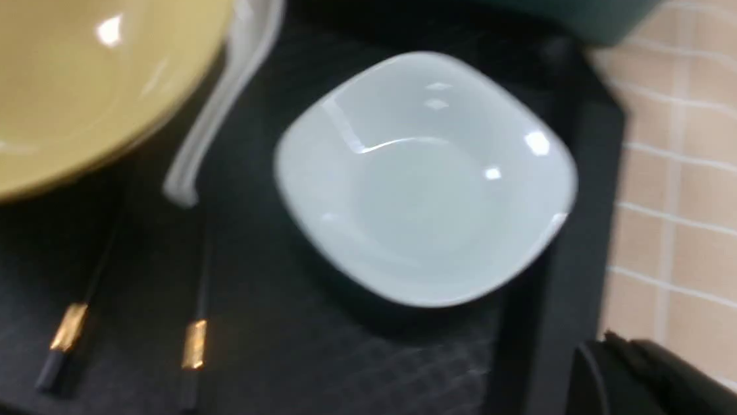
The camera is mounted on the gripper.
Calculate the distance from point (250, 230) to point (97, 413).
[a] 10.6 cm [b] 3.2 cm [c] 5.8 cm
[a] 10.6 cm
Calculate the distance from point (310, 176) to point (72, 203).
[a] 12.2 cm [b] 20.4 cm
[a] 12.2 cm
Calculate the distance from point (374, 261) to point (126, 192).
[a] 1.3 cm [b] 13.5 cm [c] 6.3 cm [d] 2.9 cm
[b] 13.5 cm
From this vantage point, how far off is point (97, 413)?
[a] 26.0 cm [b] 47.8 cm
[a] 26.0 cm
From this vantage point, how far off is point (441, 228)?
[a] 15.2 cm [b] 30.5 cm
[b] 30.5 cm
